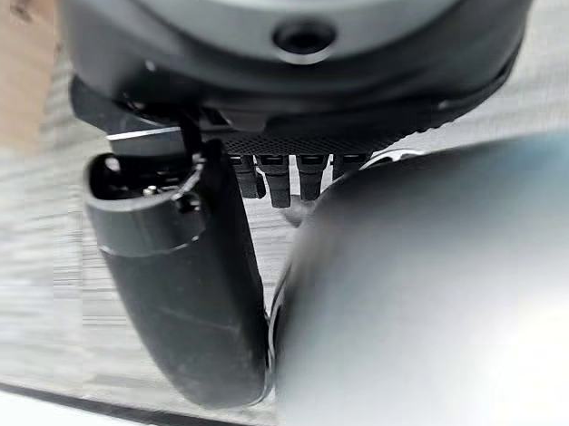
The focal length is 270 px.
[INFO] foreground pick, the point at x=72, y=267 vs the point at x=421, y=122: The point at x=421, y=122
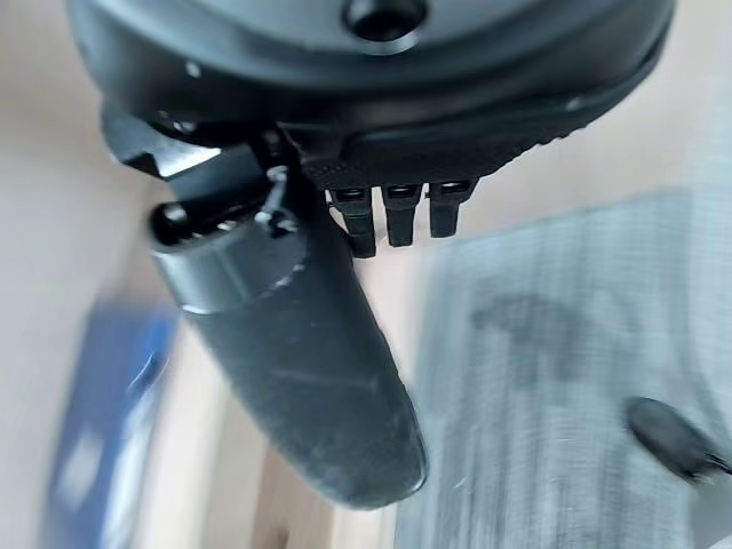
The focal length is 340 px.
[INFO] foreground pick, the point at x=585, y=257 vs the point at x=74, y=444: The point at x=74, y=444
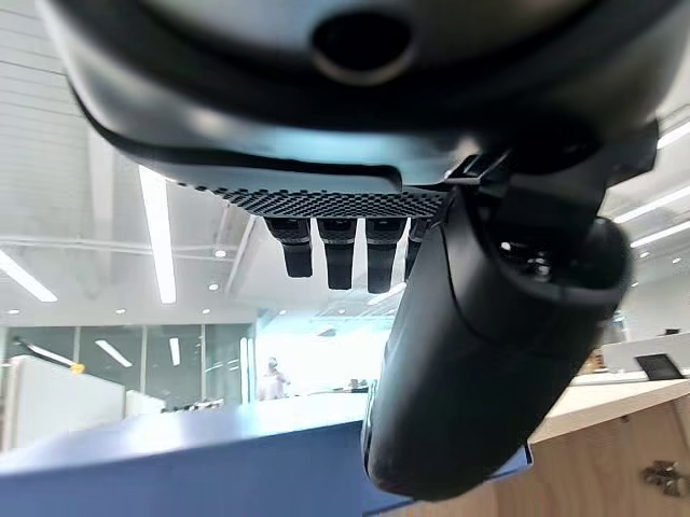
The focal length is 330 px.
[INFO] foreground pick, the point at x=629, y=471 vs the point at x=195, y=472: The point at x=195, y=472
